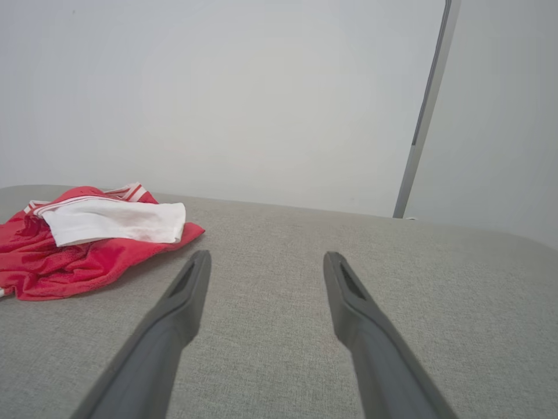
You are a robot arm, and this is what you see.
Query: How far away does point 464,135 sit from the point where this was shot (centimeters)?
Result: 67.6 centimeters.
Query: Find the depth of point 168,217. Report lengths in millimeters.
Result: 314 millimeters.
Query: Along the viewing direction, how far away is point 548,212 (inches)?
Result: 27.8 inches.
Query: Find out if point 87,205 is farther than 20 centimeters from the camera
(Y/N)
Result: Y.
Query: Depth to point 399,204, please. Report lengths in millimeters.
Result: 727 millimeters.
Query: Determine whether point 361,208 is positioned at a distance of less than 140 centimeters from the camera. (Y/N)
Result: Y.
